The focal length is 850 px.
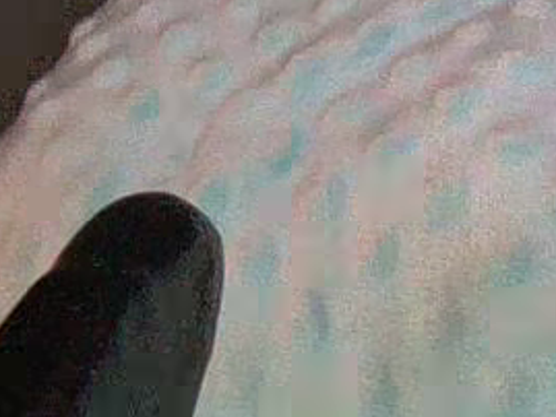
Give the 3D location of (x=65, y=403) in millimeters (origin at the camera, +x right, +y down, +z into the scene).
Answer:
(-16, 15, 69)

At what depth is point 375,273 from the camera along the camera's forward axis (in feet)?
0.601

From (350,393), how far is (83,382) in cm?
12.0

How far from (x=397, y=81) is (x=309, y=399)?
0.260 feet

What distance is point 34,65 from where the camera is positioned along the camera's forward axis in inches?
12.53

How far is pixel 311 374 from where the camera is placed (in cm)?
18.7

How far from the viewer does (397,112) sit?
0.646 feet

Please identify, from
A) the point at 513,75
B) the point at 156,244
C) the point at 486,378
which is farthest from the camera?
the point at 513,75

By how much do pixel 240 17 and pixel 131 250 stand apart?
0.170 m

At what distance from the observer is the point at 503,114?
0.612 feet

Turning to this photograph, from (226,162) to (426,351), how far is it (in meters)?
0.069

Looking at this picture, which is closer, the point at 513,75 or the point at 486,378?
the point at 486,378

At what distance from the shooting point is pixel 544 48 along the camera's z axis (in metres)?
0.200

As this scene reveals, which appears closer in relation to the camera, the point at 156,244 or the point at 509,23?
the point at 156,244

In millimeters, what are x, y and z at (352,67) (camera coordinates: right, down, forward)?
(20, -36, 216)

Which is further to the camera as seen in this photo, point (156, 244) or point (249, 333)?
point (249, 333)

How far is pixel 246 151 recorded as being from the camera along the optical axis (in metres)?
0.209

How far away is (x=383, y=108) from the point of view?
0.200 m

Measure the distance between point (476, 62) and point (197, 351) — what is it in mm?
128

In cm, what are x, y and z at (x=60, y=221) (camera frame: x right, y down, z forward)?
(-5.6, 0.4, 23.4)

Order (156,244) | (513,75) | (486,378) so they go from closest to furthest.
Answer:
(156,244)
(486,378)
(513,75)

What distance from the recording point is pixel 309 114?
20.9 centimetres
